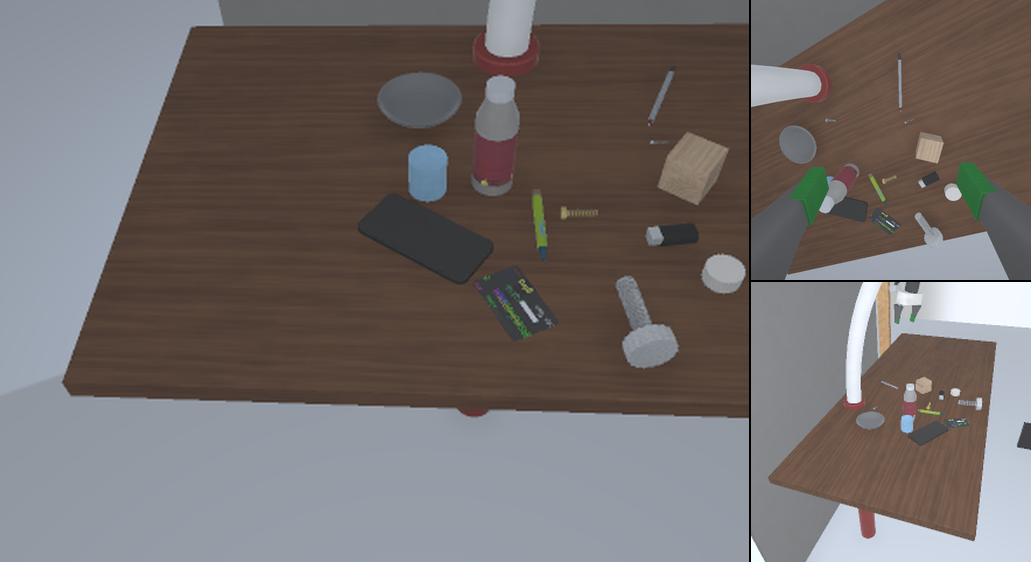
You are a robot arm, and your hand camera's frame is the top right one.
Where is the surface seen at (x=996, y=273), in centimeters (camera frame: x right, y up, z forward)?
(100.9, -127.2, 166.8)

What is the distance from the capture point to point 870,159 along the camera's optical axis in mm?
447

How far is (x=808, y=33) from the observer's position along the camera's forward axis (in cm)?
64.7

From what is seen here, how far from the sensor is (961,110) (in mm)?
372

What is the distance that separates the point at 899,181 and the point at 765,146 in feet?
1.304

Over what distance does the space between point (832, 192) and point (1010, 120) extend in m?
0.415

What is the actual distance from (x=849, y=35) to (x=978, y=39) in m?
0.276

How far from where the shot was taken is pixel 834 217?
528mm

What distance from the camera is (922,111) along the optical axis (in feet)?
1.268

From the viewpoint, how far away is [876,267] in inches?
74.49

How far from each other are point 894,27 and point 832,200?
1.255ft

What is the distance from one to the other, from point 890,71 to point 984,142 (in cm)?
27.4

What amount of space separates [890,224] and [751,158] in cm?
46.0

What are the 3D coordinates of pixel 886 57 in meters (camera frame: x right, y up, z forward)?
(-0.010, 0.187, 0.360)

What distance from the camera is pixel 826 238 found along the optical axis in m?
0.561

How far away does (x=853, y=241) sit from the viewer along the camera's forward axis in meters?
0.546

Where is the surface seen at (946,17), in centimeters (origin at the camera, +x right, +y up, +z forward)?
(11.2, 24.8, 32.0)

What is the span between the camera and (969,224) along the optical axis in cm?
46.2
